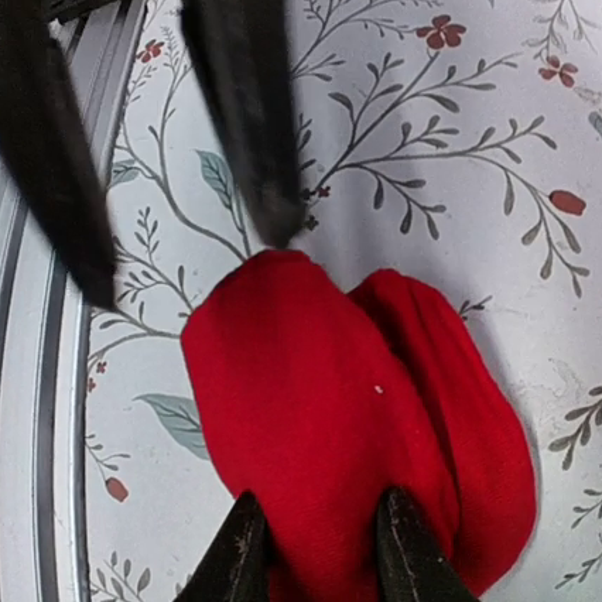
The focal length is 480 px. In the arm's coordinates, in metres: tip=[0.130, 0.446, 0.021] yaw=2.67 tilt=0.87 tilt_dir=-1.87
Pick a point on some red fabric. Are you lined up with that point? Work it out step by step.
Red fabric: pixel (335, 399)
Spot straight below the gripper: (324, 509)
Offset right in the picture ≈ 0.007 m
Offset up in the picture ≈ 0.022 m
Picture right, in the arm's axes = (cos(yaw), sin(yaw)) = (cos(2.67), sin(2.67)) = (-0.891, 0.454)
Picture up, in the arm's axes = (-sin(yaw), cos(yaw)) = (-0.454, -0.891)
Move = offset right * picture right + offset up * picture up = 0.007 * (-0.891, 0.454) + 0.022 * (-0.454, -0.891) = (-0.016, -0.016) m
Goal = tip + move = (0.130, 0.446) + (-0.016, -0.016) = (0.114, 0.430) m
Length of the move = sqrt((-0.016)^2 + (-0.016)^2) = 0.023 m
Lined up (within 0.02 m)? 0.023 >= 0.02, so no
